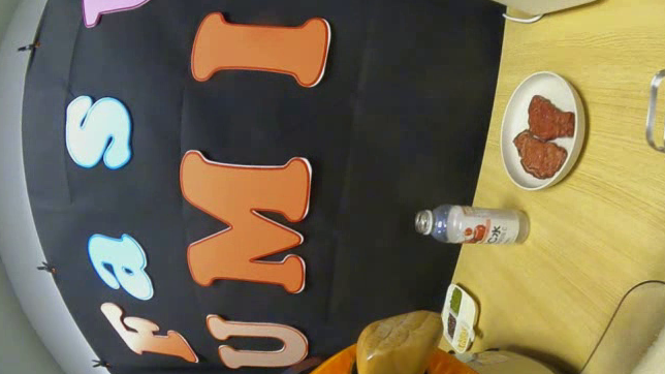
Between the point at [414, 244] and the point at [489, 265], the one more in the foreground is the point at [489, 265].
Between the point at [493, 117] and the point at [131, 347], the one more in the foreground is the point at [493, 117].
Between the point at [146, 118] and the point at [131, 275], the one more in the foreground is the point at [146, 118].
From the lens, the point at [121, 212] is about 0.71 m away.
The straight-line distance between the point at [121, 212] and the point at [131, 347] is 0.60 m.
